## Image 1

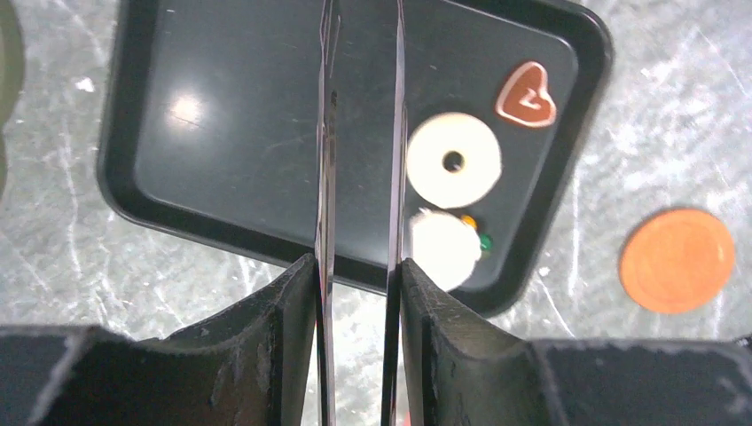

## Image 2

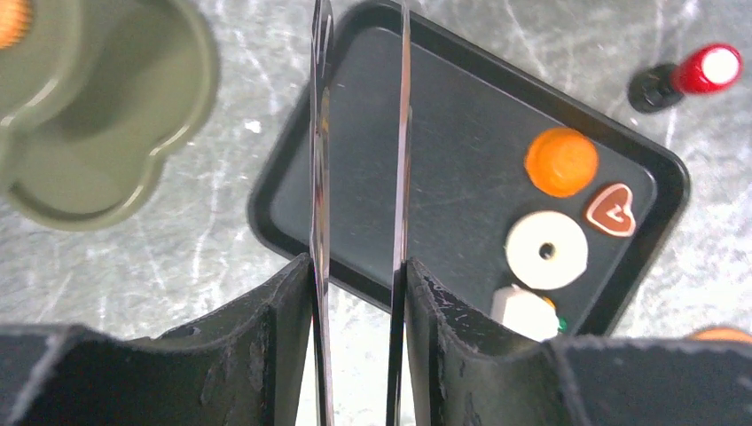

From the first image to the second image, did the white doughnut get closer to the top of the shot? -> No
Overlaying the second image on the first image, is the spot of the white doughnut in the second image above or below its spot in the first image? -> Below
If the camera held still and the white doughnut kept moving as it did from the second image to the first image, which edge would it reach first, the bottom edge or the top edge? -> The top edge
